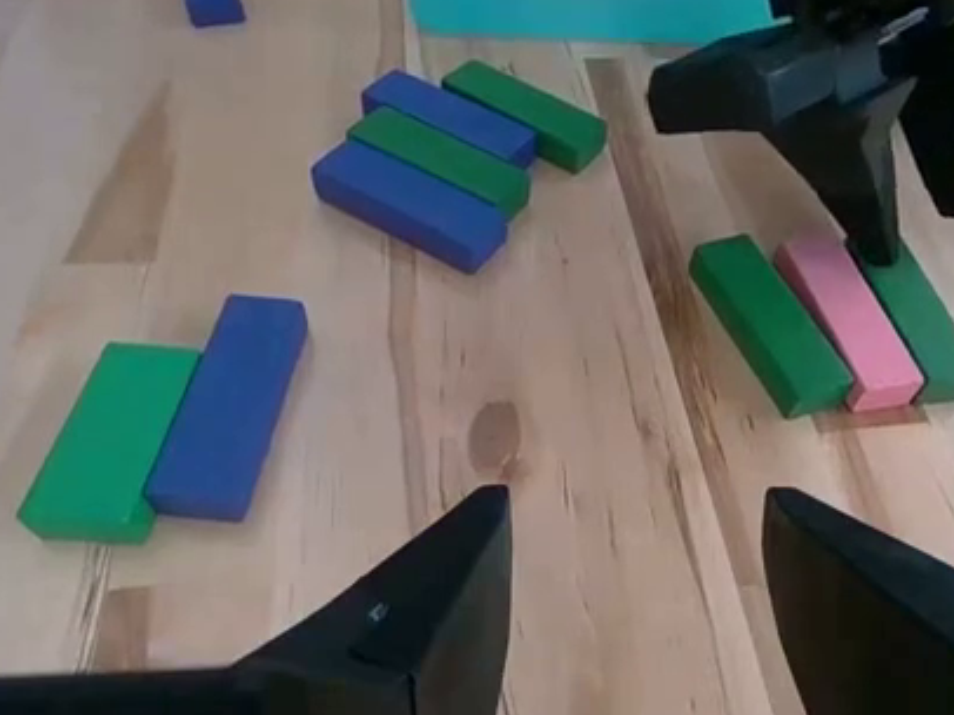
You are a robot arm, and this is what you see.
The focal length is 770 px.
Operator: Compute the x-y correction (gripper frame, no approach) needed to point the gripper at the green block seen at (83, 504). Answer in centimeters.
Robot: Shift 14.6 cm to the left and 4.6 cm down.
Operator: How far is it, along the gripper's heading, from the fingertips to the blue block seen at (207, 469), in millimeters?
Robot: I'd say 96 mm.
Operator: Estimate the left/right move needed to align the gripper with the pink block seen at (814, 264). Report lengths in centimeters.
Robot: From here, 7.6 cm to the right.
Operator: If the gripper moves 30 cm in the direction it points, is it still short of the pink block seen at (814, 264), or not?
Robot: no
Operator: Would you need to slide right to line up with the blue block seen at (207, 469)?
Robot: no
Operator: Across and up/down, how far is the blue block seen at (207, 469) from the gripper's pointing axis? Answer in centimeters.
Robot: In gripper coordinates, pointing the fingers straight at the blue block seen at (207, 469) calls for a shift of 11.7 cm to the left and 4.1 cm down.
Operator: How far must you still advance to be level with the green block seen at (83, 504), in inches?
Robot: 3.3 in from the fingertips.
